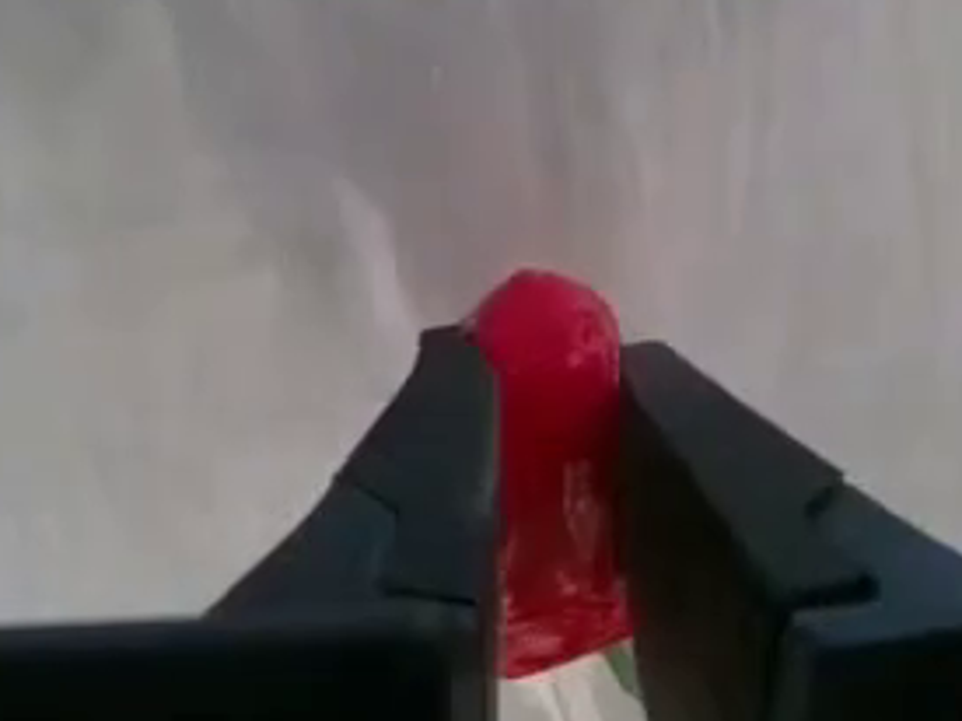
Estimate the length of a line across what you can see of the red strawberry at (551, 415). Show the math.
Real size ≈ 3.5 cm
Edges: (538, 269), (574, 656)
Size in the image = √((574 − 538)² + (656 − 269)²) = 389 px
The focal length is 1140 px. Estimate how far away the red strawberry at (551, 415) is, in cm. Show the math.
Depth = focal length × real size / size in the image = 1140 × 3.5 / 389 = 10.3 cm
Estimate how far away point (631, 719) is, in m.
0.182
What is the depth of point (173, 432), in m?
0.145
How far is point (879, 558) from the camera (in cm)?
6.5
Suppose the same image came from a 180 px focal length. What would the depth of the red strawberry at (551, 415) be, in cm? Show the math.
Depth = focal length × real size / size in the image = 180 × 3.5 / 389 = 1.6 cm
